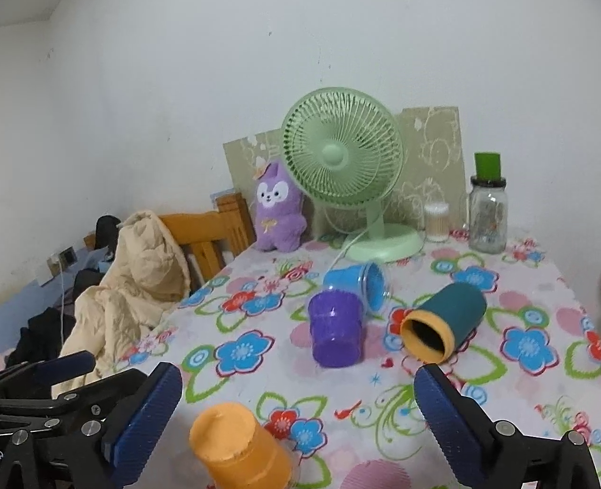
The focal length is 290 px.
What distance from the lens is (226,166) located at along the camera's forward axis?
78.6cm

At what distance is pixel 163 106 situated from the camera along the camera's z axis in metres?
0.771

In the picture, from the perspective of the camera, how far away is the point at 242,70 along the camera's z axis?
654 mm

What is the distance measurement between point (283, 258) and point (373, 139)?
1.110ft

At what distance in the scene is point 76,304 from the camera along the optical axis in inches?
22.26

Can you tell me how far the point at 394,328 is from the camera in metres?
0.354

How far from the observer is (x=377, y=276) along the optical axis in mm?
410

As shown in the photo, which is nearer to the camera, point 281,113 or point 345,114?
point 345,114

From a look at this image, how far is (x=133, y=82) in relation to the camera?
0.767 metres

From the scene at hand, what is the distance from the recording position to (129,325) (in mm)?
585

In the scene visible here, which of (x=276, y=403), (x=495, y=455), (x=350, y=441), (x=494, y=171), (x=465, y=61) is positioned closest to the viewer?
(x=495, y=455)

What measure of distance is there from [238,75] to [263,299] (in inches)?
22.62

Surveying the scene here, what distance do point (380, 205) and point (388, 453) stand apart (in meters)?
0.463

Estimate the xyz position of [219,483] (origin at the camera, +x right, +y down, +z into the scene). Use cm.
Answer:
(-6.2, 17.9, 16.0)

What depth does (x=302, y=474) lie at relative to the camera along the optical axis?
0.630ft

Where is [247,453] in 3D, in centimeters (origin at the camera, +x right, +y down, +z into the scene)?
(-3.5, 13.6, 15.3)

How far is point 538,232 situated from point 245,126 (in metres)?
0.788

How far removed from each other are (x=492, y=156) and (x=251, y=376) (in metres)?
0.530

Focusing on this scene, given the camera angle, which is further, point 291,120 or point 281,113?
point 281,113

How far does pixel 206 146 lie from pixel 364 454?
2.667 feet

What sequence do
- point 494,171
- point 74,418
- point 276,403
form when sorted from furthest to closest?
point 494,171
point 276,403
point 74,418

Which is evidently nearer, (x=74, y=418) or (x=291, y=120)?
(x=74, y=418)

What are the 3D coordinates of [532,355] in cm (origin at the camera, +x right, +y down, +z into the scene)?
(26.9, 11.5, 23.7)
